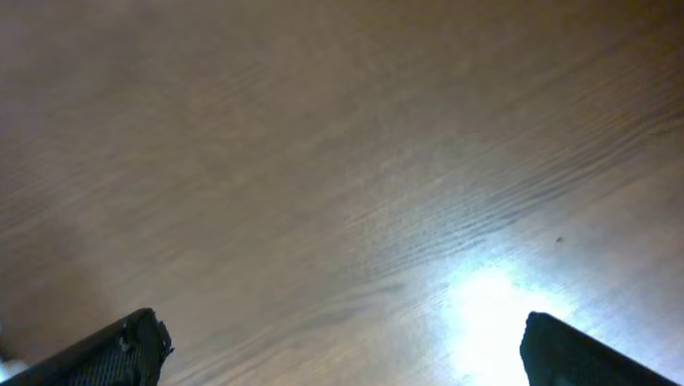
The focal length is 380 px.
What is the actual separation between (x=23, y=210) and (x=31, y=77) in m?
0.093

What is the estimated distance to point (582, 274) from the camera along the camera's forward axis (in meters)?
0.324

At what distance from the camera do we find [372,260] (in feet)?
0.981

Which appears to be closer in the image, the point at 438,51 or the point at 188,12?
the point at 188,12

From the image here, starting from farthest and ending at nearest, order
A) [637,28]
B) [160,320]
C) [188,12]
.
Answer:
[637,28]
[160,320]
[188,12]

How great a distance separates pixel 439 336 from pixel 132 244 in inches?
9.96

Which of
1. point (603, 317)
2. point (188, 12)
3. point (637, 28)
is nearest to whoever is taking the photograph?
point (188, 12)

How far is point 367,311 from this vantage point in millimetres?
304

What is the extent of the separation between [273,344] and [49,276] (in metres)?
0.172

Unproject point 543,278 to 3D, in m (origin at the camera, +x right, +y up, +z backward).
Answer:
(0.172, -0.073, -0.320)

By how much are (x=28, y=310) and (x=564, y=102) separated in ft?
1.446

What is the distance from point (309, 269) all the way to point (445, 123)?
155 mm

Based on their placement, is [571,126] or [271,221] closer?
[271,221]

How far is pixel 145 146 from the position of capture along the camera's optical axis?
0.880 ft

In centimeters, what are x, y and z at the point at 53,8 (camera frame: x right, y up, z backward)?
(-19.6, 12.5, -25.1)

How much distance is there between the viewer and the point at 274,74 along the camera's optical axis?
0.274 meters

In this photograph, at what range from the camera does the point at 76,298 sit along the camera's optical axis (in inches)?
10.79

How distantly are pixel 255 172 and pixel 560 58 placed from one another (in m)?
0.258

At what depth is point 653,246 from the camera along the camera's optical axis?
330 mm

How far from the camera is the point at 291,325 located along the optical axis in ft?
0.975

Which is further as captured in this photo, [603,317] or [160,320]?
[603,317]

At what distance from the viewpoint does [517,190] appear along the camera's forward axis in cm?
30.7

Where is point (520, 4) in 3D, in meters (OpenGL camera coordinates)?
(0.139, 0.147, -0.290)
